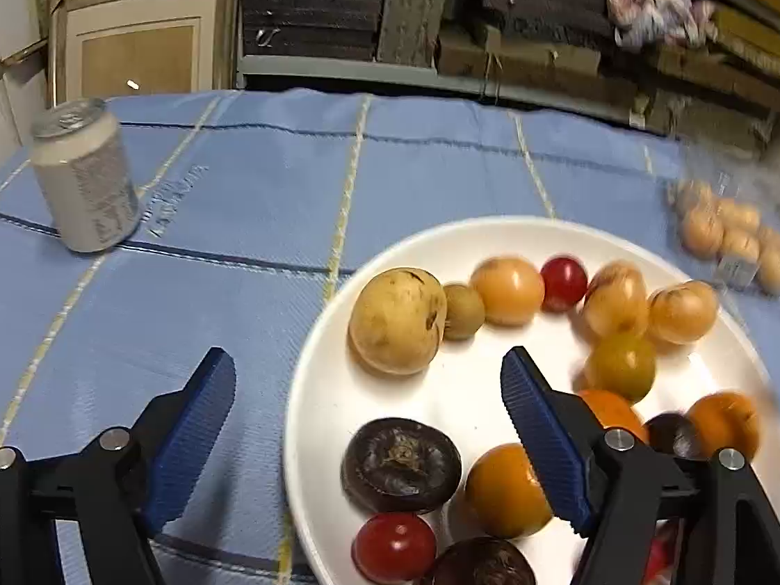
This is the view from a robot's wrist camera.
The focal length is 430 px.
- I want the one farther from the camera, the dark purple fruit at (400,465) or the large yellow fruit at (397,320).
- the large yellow fruit
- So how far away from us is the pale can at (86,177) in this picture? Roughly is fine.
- 21 centimetres
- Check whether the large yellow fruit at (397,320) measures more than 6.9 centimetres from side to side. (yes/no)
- no
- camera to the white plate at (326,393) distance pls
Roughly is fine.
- 16 centimetres
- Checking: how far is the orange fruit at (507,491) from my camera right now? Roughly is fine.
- 12 centimetres
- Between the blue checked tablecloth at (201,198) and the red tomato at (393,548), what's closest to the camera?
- the red tomato
